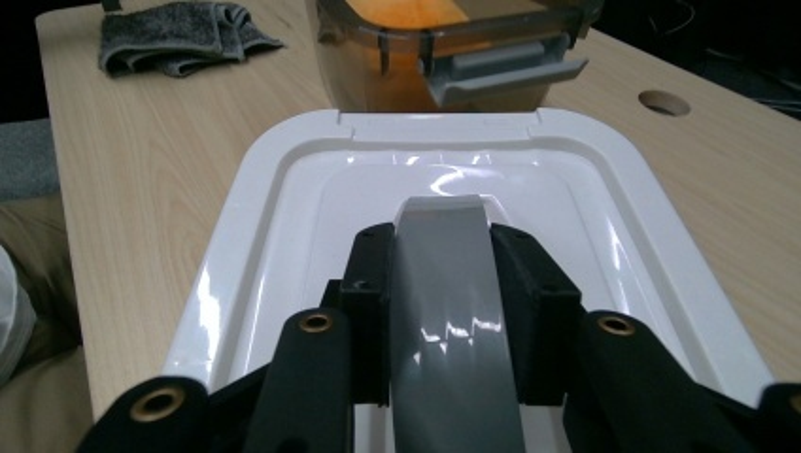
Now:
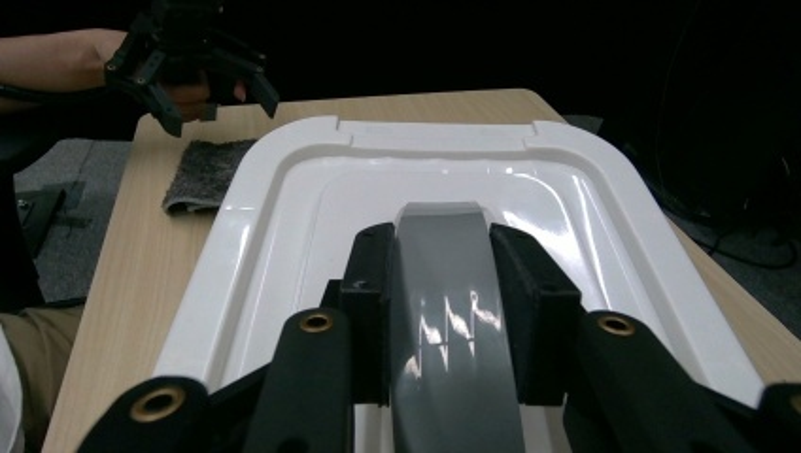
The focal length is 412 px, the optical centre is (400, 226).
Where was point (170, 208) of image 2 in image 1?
[109, 67]
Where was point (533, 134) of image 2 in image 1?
moved
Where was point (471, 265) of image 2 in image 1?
moved
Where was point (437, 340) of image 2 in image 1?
moved
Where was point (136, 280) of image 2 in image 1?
[99, 122]
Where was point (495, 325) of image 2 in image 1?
moved
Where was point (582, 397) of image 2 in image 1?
on the gripper
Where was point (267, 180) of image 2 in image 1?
moved
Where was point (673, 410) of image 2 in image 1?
on the gripper
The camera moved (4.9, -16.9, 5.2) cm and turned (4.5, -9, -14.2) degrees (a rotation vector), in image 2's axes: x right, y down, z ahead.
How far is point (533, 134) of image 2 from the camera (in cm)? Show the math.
Same point in image 1: it moved, so can't triangulate
Depth by eye ≈ 19.0 cm
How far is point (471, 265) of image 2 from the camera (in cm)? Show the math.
Same point in image 1: it moved, so can't triangulate
Depth by eye ≈ 8.8 cm
